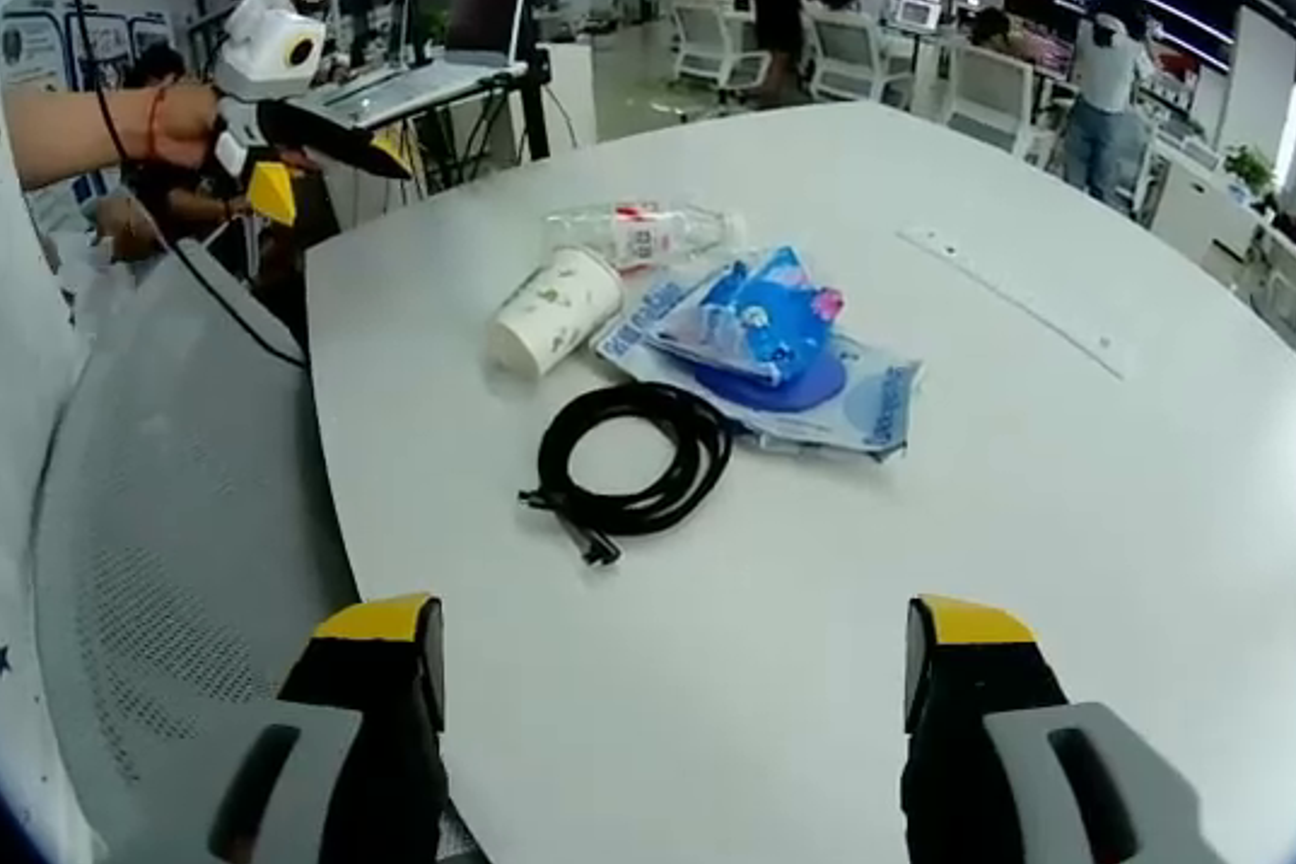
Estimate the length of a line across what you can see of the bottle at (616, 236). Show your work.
True size ≈ 16.9 cm
Endpoints: (546, 236), (742, 236)
Apparent size = 742 − 546 = 196 px
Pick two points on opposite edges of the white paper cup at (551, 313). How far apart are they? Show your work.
True size ≈ 5.5 cm
Endpoints: (523, 285), (581, 343)
Apparent size = √((581 − 523)² + (343 − 285)²) = 82 px
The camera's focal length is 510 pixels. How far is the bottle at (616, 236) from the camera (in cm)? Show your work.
Distance from the camera = focal length × true size / apparent size = 510 × 16.9 / 196 = 44.0 cm
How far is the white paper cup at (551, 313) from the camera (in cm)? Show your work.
Distance from the camera = focal length × true size / apparent size = 510 × 5.5 / 82 = 34.2 cm
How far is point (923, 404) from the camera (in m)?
0.32
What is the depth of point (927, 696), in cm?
6.9
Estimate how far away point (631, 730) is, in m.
0.18
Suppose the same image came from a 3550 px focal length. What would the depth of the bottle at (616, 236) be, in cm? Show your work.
Distance from the camera = focal length × true size / apparent size = 3550 × 16.9 / 196 = 306.1 cm
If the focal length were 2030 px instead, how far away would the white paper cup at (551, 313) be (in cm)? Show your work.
Distance from the camera = focal length × true size / apparent size = 2030 × 5.5 / 82 = 136.2 cm
